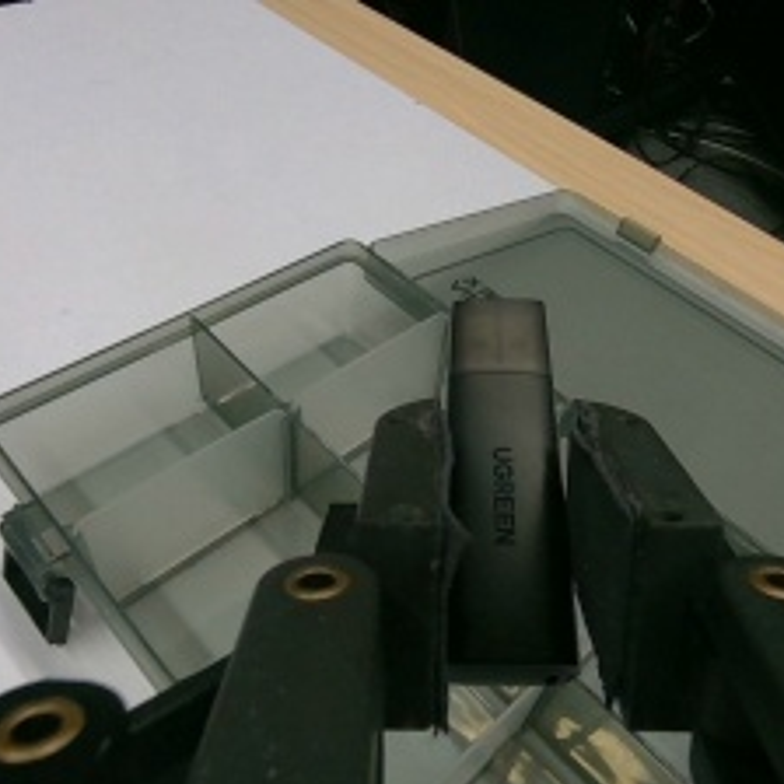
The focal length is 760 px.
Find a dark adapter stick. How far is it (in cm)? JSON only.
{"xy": [512, 638], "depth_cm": 8.5}
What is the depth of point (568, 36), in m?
1.466
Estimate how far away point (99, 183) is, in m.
0.333
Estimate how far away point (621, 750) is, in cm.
18.7
